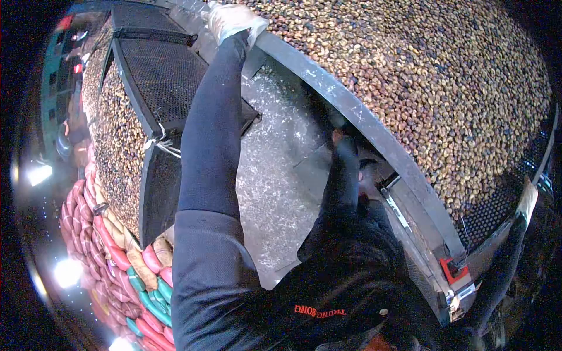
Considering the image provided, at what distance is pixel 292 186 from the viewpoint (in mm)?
1472

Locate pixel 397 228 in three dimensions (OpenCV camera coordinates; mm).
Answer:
(848, 460, 1208)

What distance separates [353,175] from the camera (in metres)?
0.732

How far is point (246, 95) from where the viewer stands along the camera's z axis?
4.287 ft

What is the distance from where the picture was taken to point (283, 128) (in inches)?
52.22

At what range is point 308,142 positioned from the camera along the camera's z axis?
1.306 metres

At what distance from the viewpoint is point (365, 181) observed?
1199 mm

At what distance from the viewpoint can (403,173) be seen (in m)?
0.296

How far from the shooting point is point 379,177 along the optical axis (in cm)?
120.4

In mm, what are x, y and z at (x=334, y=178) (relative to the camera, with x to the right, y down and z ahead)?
(160, 28, 659)

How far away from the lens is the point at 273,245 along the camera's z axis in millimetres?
1765

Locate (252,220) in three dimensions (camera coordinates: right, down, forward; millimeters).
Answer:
(-405, 498, 1739)
